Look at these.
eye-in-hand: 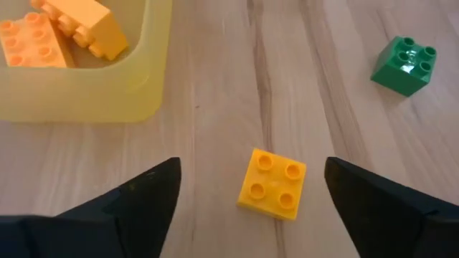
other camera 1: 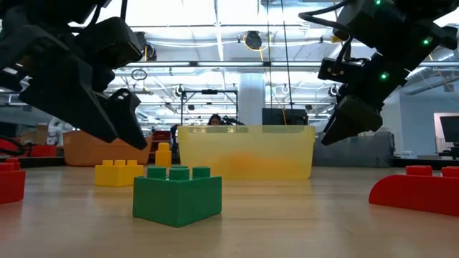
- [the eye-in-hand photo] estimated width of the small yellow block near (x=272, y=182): 33 mm
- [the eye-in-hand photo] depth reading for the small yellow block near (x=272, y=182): 134 mm
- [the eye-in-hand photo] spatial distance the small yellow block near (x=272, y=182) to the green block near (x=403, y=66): 127 mm
